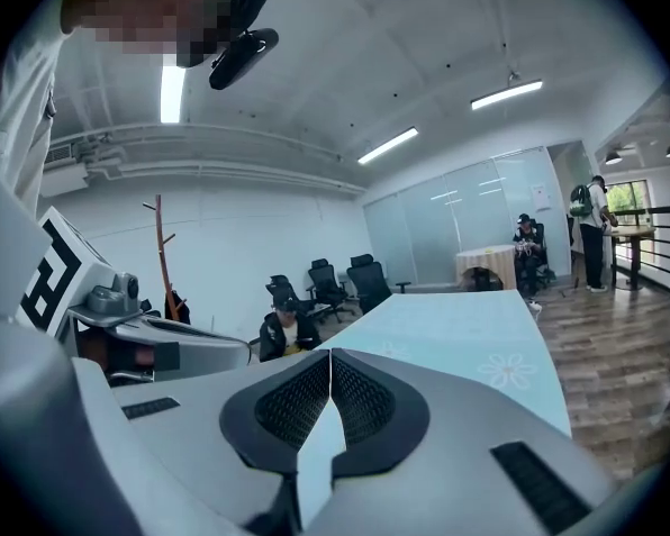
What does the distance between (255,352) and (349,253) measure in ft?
8.754

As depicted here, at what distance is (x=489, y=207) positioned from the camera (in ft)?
7.707

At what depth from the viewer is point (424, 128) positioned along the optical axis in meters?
2.702

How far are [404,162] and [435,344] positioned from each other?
3.932 metres

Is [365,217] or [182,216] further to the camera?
[365,217]

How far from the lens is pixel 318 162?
3335 mm

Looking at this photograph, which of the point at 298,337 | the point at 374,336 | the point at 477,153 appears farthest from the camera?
the point at 477,153

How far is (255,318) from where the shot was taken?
245.4 cm

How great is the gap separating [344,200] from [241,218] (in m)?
2.433

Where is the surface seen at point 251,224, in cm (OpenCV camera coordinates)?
(-136.2, -71.2, 256.0)

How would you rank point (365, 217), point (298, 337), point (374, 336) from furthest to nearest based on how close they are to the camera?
point (365, 217) → point (298, 337) → point (374, 336)

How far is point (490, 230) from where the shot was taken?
241.9 centimetres

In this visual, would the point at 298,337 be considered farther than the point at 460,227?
No

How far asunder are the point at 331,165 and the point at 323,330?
11.352ft

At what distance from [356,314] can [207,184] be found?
3.253m

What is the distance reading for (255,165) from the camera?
6.989 feet

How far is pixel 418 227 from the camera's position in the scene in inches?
131.87

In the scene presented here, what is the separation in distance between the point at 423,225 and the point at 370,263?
74.54 inches

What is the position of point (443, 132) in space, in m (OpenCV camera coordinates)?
(2.155, -2.699, 2.496)

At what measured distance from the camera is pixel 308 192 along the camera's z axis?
10.993 feet

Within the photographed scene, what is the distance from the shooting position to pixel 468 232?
2.702 m

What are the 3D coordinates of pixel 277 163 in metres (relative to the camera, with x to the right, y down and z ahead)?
(-1.061, -1.916, 2.741)

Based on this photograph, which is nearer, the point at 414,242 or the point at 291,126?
the point at 291,126
